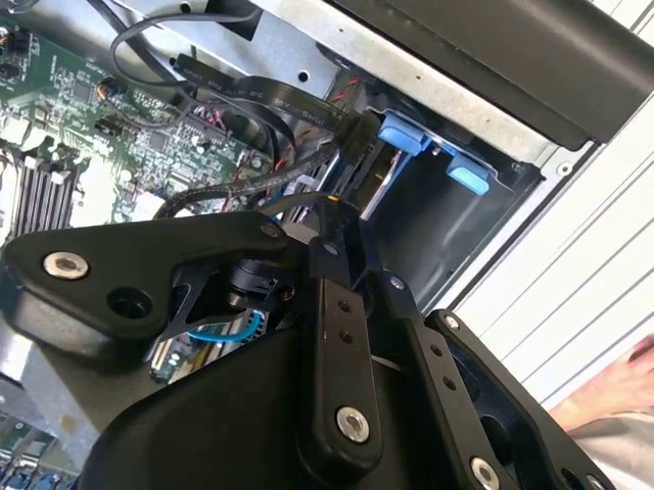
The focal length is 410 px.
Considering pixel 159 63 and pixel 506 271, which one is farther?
pixel 506 271

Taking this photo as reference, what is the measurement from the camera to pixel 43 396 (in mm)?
66

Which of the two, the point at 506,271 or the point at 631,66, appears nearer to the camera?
the point at 631,66

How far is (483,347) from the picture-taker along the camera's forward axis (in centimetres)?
11.2

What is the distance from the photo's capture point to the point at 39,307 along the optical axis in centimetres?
6.4

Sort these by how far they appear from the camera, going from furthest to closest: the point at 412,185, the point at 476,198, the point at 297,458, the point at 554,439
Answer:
the point at 412,185, the point at 476,198, the point at 554,439, the point at 297,458

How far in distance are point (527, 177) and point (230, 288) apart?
0.116m

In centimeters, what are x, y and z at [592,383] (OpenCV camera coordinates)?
(34.8, 18.3, 52.2)

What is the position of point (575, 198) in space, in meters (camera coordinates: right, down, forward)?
(0.197, -0.035, 0.315)

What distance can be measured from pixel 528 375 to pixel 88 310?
442 mm

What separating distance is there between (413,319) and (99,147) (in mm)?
294

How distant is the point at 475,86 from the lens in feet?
0.425

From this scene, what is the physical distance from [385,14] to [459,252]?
105 mm

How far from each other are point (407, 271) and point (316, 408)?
0.168 m

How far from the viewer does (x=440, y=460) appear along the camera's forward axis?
6.9cm

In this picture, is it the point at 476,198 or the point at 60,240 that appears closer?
the point at 60,240

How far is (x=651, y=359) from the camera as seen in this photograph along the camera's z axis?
1.664 ft

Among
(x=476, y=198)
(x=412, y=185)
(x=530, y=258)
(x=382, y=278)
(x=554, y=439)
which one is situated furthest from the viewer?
(x=530, y=258)

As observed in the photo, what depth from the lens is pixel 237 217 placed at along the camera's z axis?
110mm

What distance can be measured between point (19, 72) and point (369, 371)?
0.338 meters

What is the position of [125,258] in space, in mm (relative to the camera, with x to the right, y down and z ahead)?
(-39, 3, 79)

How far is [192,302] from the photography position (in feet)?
0.326

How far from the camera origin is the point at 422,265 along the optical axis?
21.2cm
